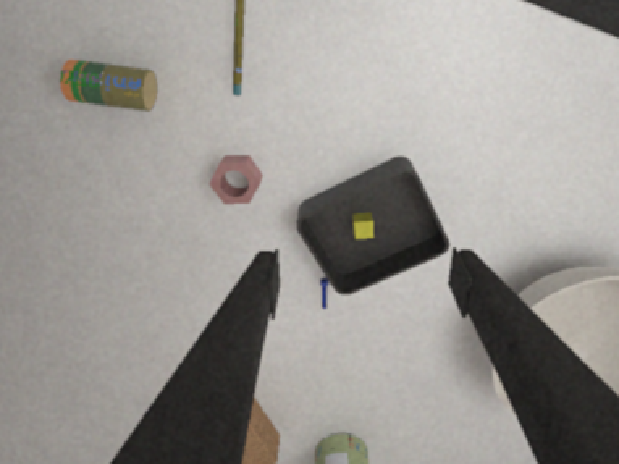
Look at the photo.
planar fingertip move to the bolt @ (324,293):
Left: 1.8 cm; down: 18.0 cm
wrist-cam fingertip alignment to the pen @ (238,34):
Left: 8.3 cm; up: 6.8 cm
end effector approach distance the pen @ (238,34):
21.6 cm
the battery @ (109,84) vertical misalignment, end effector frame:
Up: 3.4 cm
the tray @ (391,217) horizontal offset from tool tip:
Right: 4.7 cm
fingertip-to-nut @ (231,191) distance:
24.3 cm
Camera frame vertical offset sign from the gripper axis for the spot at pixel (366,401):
Down
